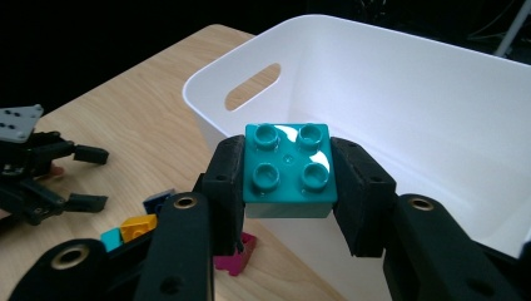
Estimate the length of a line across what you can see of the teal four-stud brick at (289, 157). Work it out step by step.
Real size: about 3.8 cm
Edge pixels: (289, 124), (289, 217)
Size in pixels = 217 - 124 = 93 px
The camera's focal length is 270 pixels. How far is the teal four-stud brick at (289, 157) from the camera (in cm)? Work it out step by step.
Depth = focal length * real size / size in pixels = 270 * 3.8 / 93 = 11.0 cm
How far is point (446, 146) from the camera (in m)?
0.26
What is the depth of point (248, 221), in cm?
30.0
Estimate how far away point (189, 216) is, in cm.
6.7
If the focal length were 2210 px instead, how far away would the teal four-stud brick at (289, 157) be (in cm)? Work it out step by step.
Depth = focal length * real size / size in pixels = 2210 * 3.8 / 93 = 90.3 cm
